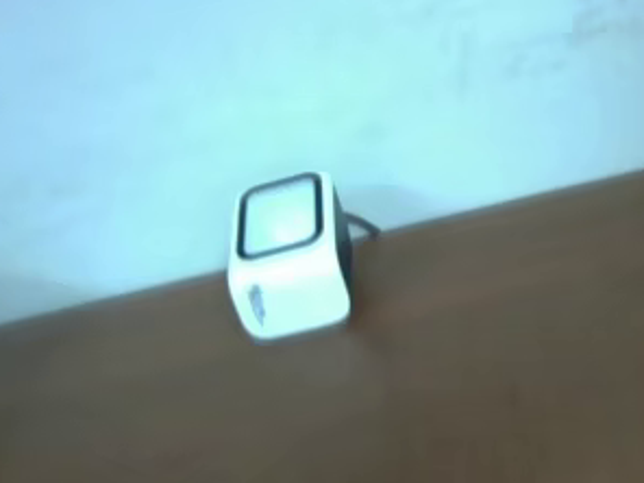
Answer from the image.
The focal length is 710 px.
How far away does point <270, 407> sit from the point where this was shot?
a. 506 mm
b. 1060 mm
a
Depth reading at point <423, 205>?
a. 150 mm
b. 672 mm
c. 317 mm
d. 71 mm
b
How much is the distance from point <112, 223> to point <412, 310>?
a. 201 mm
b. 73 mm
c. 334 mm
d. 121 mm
c
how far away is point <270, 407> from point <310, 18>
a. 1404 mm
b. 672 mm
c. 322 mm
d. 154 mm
c
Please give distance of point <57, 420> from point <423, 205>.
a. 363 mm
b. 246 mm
a
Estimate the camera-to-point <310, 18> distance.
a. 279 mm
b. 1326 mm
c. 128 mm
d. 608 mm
d
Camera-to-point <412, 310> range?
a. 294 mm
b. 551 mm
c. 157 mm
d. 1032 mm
b
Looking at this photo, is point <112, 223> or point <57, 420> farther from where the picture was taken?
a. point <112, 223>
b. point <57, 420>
a
